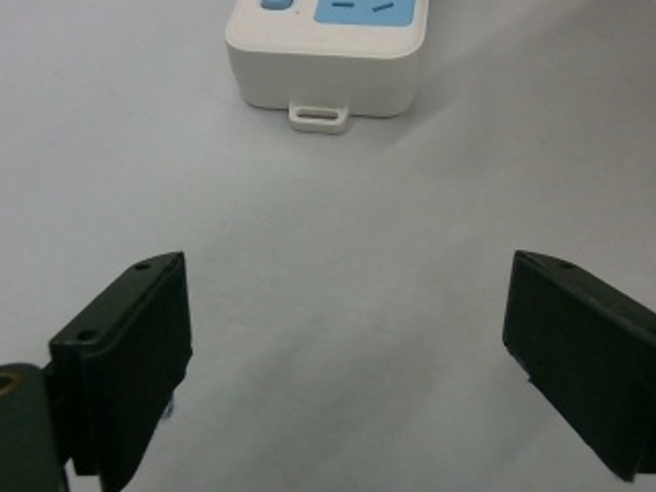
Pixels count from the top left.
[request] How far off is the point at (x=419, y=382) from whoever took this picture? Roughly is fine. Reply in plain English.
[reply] The camera is separated from the point at (x=419, y=382) by 12 cm.
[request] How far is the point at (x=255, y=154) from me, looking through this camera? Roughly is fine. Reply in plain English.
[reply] The range from the camera to the point at (x=255, y=154) is 17 cm.
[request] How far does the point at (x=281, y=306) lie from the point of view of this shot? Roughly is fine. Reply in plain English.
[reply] From the viewpoint of this photo, the point at (x=281, y=306) is 14 cm away.
